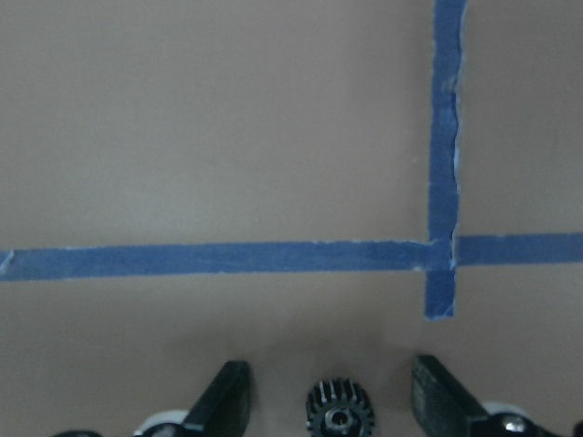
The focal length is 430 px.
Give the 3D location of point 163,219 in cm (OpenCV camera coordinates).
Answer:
(-4.0, 0.0, 13.6)

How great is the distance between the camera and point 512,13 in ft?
0.43

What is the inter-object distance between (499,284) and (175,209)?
108 millimetres

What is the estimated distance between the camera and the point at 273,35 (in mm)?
129

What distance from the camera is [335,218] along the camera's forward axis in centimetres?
13.8

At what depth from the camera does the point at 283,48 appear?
130mm

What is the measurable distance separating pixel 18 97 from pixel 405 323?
0.14 metres

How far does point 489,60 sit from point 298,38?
58 mm

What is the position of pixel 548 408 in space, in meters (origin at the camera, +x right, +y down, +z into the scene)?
(0.089, 0.066, 0.149)

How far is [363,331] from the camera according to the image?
143 millimetres

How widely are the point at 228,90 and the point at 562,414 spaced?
157 mm

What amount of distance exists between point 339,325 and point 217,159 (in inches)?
2.63

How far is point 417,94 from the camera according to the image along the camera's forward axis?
13.3 centimetres

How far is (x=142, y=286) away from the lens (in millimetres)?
139

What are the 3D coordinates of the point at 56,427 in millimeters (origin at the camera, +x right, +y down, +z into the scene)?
(-79, 71, 146)

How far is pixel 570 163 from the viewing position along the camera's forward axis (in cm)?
13.7

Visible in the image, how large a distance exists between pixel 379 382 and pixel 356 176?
0.07 m

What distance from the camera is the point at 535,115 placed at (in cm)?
13.4
